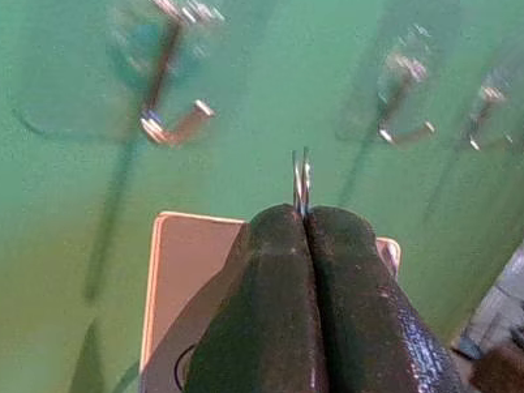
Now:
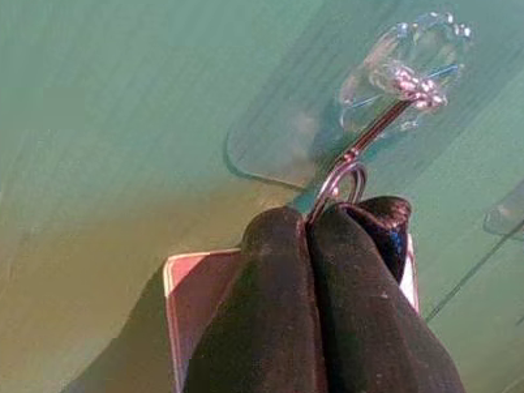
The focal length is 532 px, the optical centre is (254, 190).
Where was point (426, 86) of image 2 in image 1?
[196, 6]
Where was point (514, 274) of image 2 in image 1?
[392, 179]
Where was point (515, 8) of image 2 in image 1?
out of view
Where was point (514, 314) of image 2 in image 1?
[414, 218]
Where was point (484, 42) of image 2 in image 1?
out of view
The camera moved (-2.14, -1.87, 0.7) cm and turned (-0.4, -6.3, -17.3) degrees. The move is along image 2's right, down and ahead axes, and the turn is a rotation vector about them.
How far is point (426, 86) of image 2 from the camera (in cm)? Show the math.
Same point in image 1: (196, 6)
Lens distortion: small
Without the rotation = (196, 6) rotated by (0.4, 6.3, 17.3) degrees = (312, 2)
Disparity in x = 312 - 426 = -114 px
Pixels from centre = 312 - 254 = 58 px
Depth = (focal length * move right - pixels from centre * move ahead) / disparity = (532 * (-2.14) - 58 * 0.7) / (-114) = (-1138.48 - 40.6) / (-114) = -1179.08 / (-114) = 10.3 cm
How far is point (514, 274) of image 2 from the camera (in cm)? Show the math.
Same point in image 1: (392, 179)
Lens distortion: small
Without the rotation = (392, 179) rotated by (0.4, 6.3, 17.3) degrees = (453, 227)
Disparity in x = 453 - 514 = -61 px
Pixels from centre = 453 - 254 = 199 px
Depth = (focal length * move right - pixels from centre * move ahead) / disparity = (532 * (-2.14) - 199 * 0.7) / (-61) = (-1138.48 - 139.3) / (-61) = -1277.78 / (-61) = 20.9 cm
